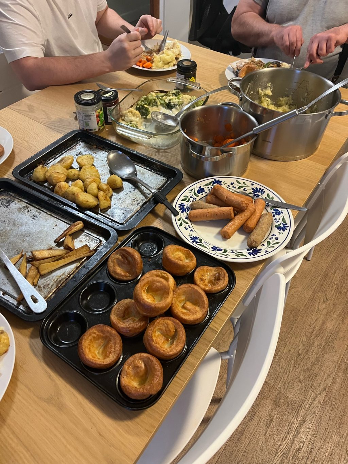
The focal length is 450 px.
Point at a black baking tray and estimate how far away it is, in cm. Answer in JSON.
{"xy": [116, 291], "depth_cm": 86.5}
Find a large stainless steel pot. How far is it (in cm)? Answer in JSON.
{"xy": [207, 131], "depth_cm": 117.5}
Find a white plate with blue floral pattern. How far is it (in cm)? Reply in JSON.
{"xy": [239, 239], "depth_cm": 97.3}
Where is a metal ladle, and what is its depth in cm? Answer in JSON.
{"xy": [176, 118], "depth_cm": 121.5}
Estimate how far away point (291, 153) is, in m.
1.165
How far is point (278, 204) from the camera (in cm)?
102.1
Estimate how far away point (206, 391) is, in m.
0.986
